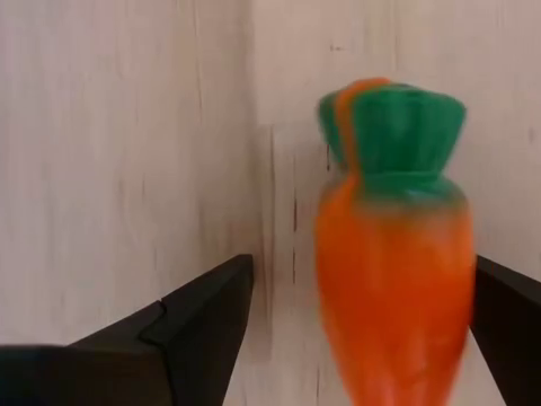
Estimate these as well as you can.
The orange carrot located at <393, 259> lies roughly 1.4 inches from the fingertips.
